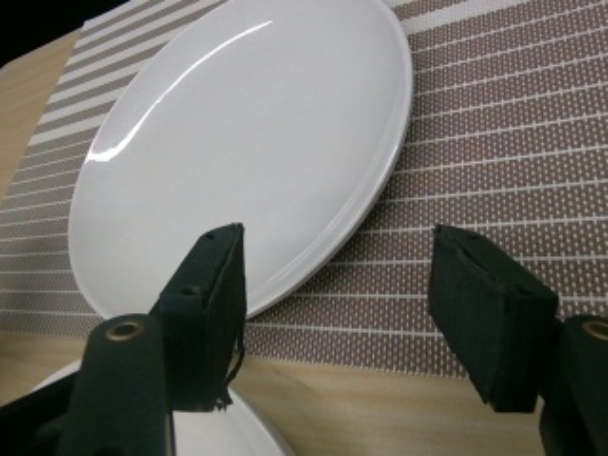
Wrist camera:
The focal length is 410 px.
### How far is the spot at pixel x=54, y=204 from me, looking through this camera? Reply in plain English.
About 28.9 cm.

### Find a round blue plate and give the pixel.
I don't see the round blue plate anywhere in the frame.

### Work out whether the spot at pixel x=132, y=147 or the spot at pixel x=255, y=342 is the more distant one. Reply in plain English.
The farther one is the spot at pixel x=132, y=147.

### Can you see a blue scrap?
No.

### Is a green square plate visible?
No.

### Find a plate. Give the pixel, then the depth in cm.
x=244, y=133, 21.5 cm

